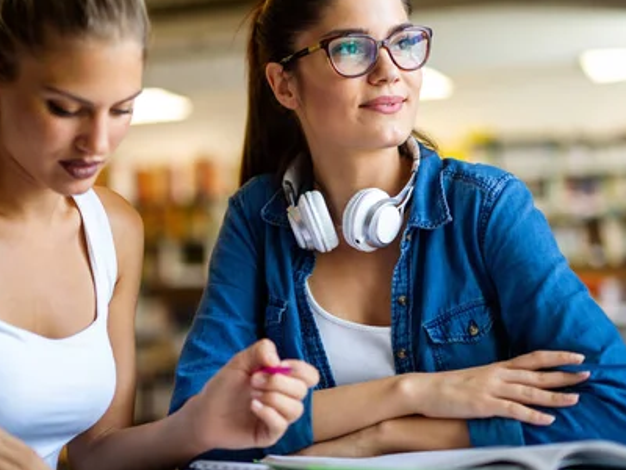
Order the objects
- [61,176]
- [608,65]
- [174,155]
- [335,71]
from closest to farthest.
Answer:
1. [61,176]
2. [335,71]
3. [608,65]
4. [174,155]

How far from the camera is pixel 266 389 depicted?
109cm

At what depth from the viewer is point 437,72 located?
25.2ft

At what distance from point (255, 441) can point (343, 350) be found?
0.91 feet

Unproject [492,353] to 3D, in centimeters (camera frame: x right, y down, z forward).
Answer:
(24, 16, 136)

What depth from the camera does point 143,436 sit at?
1.31 meters

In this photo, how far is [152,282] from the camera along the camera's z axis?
878cm

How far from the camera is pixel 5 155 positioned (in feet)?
4.36

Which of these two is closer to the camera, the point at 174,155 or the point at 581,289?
the point at 581,289

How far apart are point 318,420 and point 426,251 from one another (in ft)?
0.96

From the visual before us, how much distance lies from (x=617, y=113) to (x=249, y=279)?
7.56m

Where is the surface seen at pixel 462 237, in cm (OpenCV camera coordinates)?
(21, 0, 139)

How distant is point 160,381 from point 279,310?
676 centimetres

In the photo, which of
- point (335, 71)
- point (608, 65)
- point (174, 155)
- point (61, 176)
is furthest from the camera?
point (174, 155)

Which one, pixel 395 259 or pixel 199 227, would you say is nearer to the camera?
pixel 395 259

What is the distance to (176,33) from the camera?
6703 mm

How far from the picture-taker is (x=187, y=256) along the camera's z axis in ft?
28.9

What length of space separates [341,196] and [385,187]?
0.07 m

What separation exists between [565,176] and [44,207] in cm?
711

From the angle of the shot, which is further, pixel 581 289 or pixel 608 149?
pixel 608 149

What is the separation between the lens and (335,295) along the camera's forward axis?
4.79ft

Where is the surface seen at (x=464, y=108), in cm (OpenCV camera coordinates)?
(140, -117, 918)

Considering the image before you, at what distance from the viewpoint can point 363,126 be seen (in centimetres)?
142
